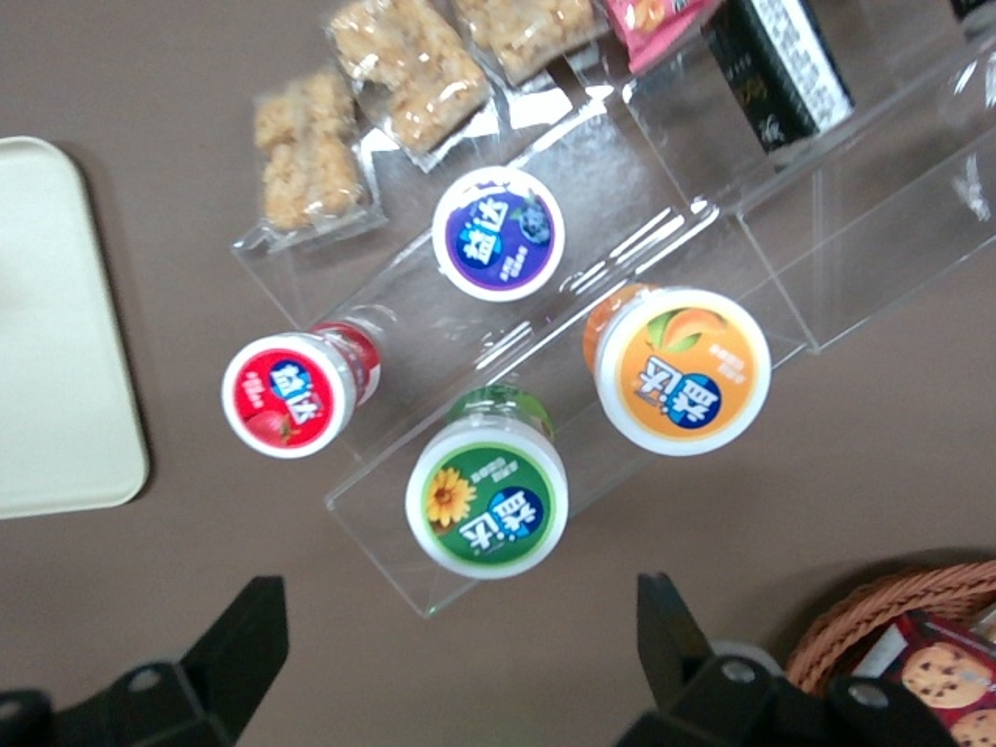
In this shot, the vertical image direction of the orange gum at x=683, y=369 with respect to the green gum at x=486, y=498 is up.
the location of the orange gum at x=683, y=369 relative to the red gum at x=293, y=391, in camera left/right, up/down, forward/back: 5.9 inches right, 0.4 inches up and 2.8 inches back
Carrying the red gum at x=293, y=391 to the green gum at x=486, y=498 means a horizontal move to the right in the frame.
